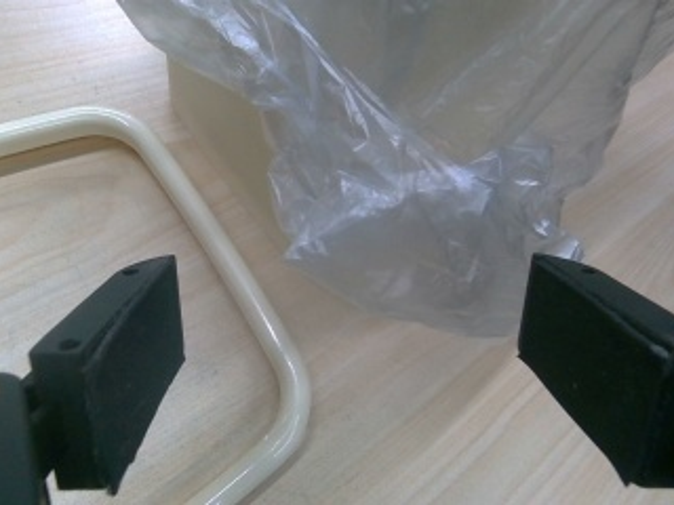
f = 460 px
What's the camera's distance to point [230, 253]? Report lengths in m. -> 0.181 m, roughly.
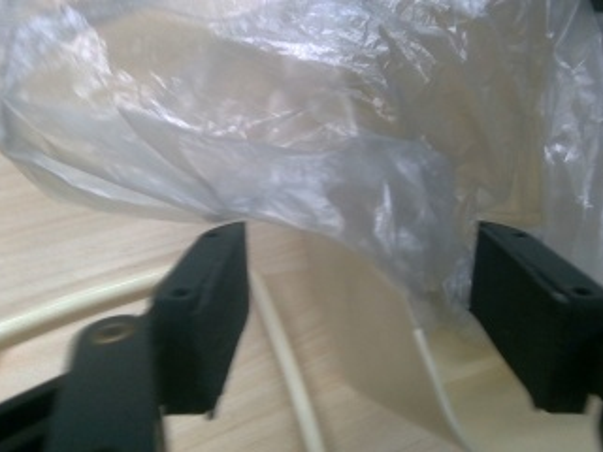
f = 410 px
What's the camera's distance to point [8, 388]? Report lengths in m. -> 0.209 m, roughly.
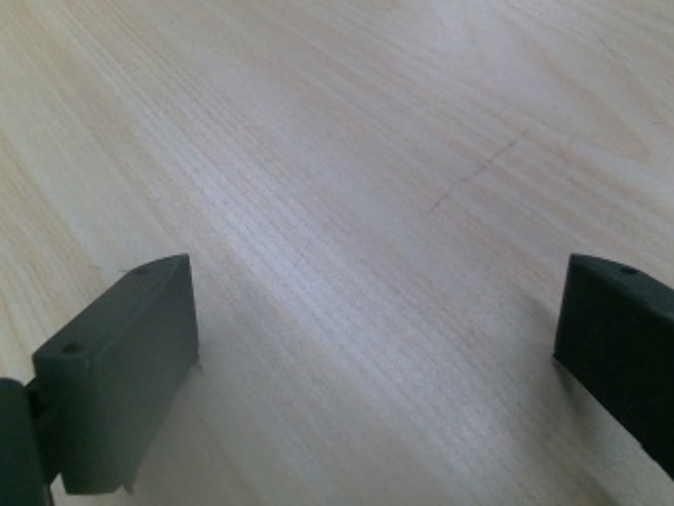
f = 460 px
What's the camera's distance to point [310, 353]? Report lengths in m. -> 0.102 m, roughly.
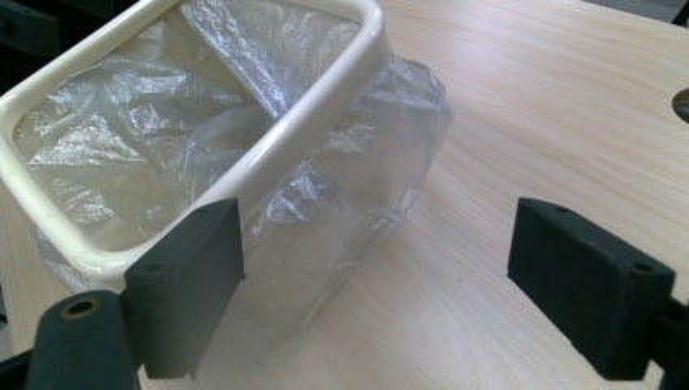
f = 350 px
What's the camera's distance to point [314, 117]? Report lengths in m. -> 0.147 m, roughly.
